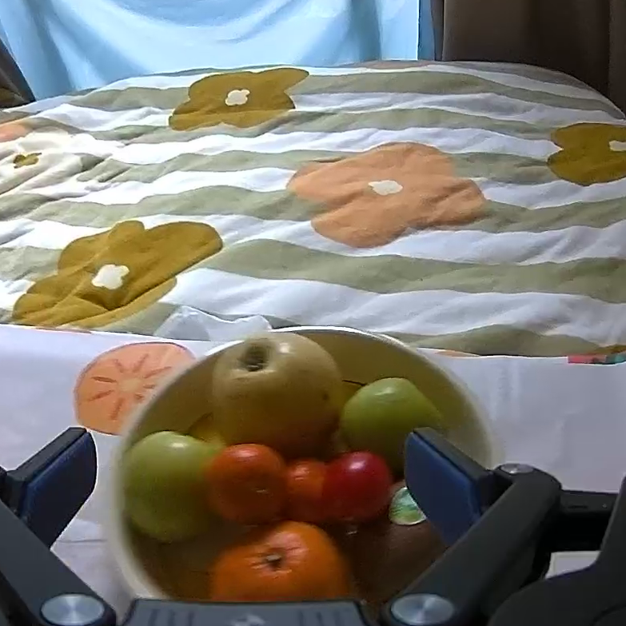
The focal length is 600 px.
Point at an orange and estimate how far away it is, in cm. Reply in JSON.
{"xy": [293, 560], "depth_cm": 22.9}
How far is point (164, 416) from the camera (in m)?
0.34
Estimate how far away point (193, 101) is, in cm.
122.2
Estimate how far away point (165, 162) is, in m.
1.05
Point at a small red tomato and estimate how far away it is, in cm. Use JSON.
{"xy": [359, 481], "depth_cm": 24.8}
